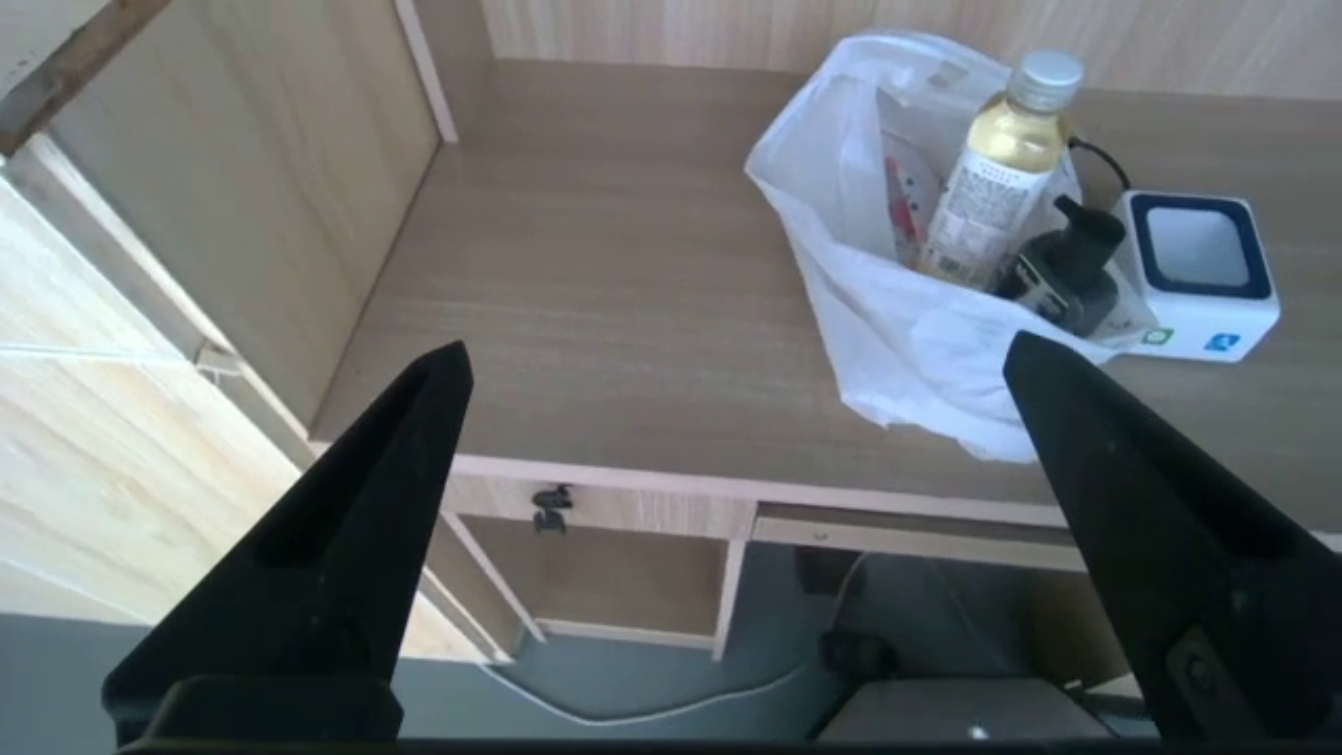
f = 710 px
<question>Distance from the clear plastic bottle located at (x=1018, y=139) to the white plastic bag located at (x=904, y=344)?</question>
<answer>About 15.2 centimeters apart.</answer>
